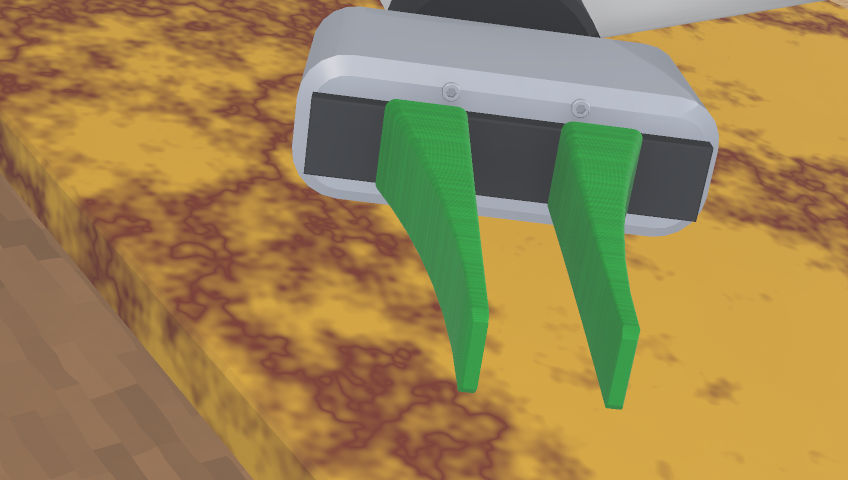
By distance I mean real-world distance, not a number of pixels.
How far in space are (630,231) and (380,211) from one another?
216 millimetres

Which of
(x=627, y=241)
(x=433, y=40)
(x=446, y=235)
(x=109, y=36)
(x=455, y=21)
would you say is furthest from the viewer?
(x=109, y=36)

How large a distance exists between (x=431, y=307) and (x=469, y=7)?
0.148 meters

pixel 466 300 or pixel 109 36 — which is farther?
pixel 109 36

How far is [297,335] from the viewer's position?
1.514 ft

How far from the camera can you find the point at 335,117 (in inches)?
12.81

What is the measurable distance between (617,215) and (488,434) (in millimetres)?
176

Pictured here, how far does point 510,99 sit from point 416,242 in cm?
5.7

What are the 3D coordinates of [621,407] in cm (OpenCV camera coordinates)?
(3.7, 3.1, 23.6)

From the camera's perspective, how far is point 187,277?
18.79 inches

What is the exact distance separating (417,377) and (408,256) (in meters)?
0.081

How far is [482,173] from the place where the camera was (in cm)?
33.2

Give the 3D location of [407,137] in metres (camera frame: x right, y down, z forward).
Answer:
(-0.004, -0.025, 0.306)

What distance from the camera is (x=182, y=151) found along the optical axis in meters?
0.557

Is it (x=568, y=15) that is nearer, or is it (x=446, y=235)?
(x=446, y=235)

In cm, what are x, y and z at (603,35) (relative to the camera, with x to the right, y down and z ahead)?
(6.9, -7.8, 48.5)

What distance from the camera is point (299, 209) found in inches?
21.14

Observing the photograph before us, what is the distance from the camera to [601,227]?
27.1 centimetres

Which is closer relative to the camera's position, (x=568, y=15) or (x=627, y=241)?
(x=568, y=15)

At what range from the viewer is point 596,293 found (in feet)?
0.844

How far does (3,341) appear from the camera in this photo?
171.3 centimetres

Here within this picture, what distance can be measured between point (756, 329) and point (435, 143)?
278 mm

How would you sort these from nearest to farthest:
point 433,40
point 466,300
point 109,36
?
point 466,300 → point 433,40 → point 109,36
